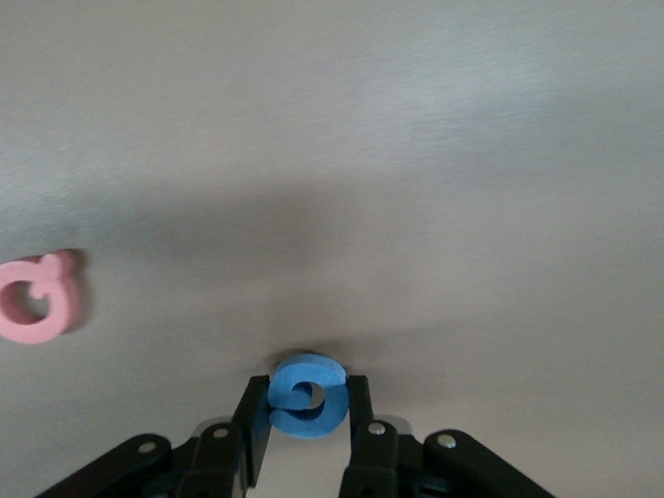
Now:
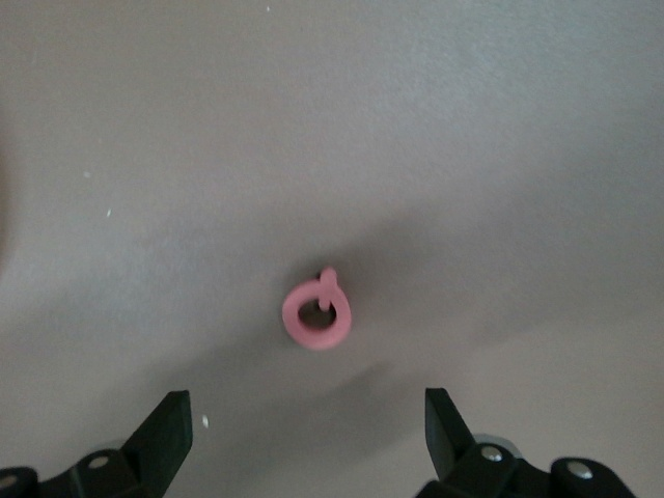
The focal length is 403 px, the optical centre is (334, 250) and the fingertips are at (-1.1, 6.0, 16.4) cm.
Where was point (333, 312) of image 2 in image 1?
[48, 303]
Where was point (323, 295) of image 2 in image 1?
[39, 281]
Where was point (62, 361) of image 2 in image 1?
out of view
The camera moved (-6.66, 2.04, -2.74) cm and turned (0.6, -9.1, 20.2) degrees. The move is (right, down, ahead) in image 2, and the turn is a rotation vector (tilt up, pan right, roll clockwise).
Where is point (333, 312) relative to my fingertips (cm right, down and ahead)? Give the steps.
In image 1: (48, 303)
Lens distortion: small
Corrected for the turn = (48, 303) rotated by (-0.6, 9.1, -20.2) degrees = (166, 379)
Parallax in x = 166 − 333 = -167 px
Pixels from centre = 166 − 334 = -168 px
Depth = (focal length × move right − pixels from centre × move ahead) / parallax = (403 × (-6.66) − (-168) × (-2.74)) / (-167) = (-2683.98 − 460.32) / (-167) = -3144.3 / (-167) = 18.8 cm
Right of the camera = (x − centre x) × depth / focal length = (333 − 334) × 18.8 / 403 = 0.0 cm
Down from the camera = (y − centre y) × depth / focal length = (312 − 250) × 18.8 / 403 = 2.9 cm
Offset = (right, down, depth) − fingertips = (0.0, 2.9, 18.8) − (-1.1, 6.0, 16.4) = (1.1, -3.1, 2.4) cm
If I closed now, would that point be between the fingertips? no
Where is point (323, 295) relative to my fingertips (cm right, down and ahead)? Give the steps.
In image 1: (39, 281)
Lens distortion: small
Corrected for the turn = (39, 281) rotated by (-0.6, 9.1, -20.2) degrees = (152, 363)
Parallax in x = 152 − 323 = -171 px
Pixels from centre = 152 − 334 = -182 px
Depth = (focal length × move right − pixels from centre × move ahead) / parallax = (403 × (-6.66) − (-182) × (-2.74)) / (-171) = (-2683.98 − 498.68) / (-171) = -3182.66 / (-171) = 18.6 cm
Right of the camera = (x − centre x) × depth / focal length = (323 − 334) × 18.6 / 403 = -0.5 cm
Down from the camera = (y − centre y) × depth / focal length = (295 − 250) × 18.6 / 403 = 2.1 cm
Offset = (right, down, depth) − fingertips = (-0.5, 2.1, 18.6) − (-1.1, 6.0, 16.4) = (0.6, -3.9, 2.2) cm
If I closed now, would that point be between the fingertips? no
